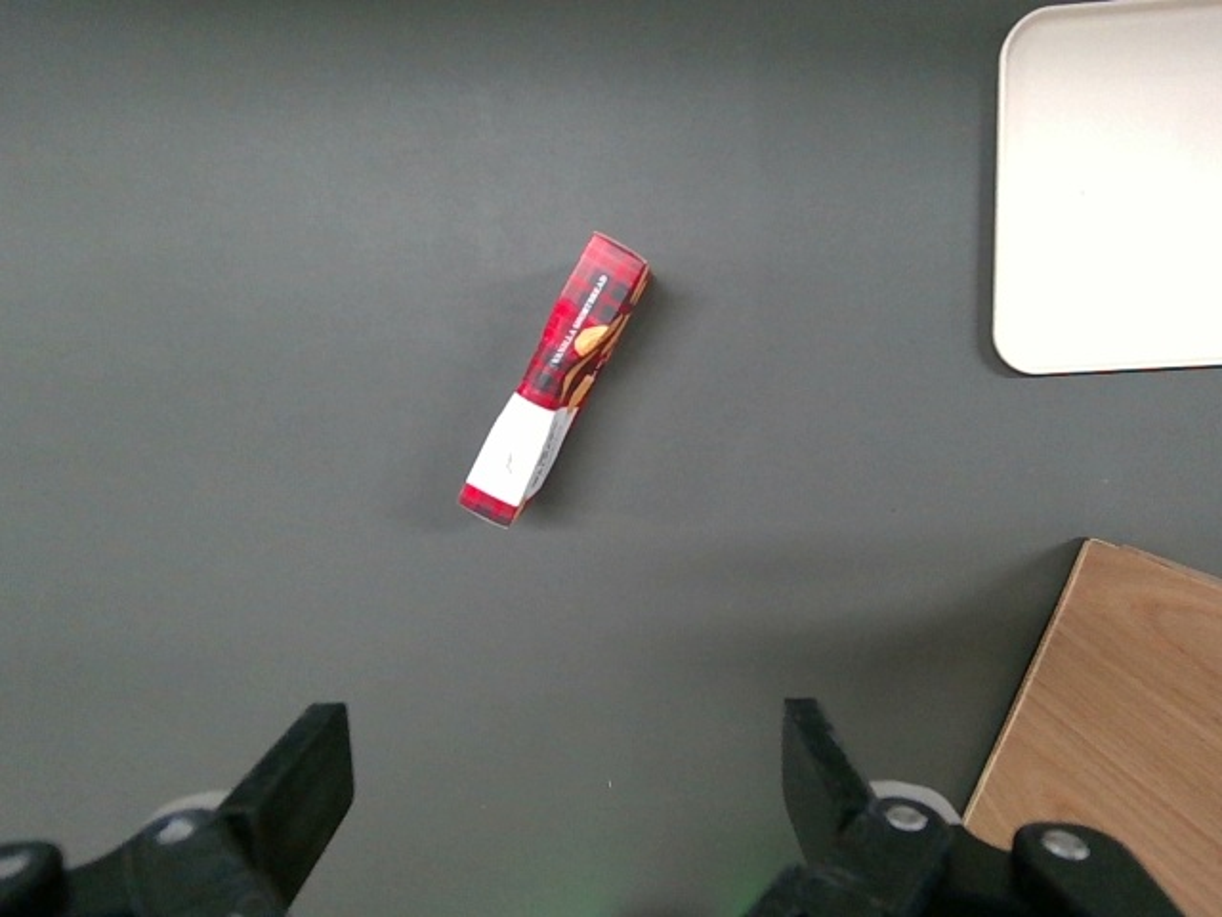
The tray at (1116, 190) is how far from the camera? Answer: 22.1 inches
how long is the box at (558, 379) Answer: 8.7 inches
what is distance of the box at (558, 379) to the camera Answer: 20.8 inches
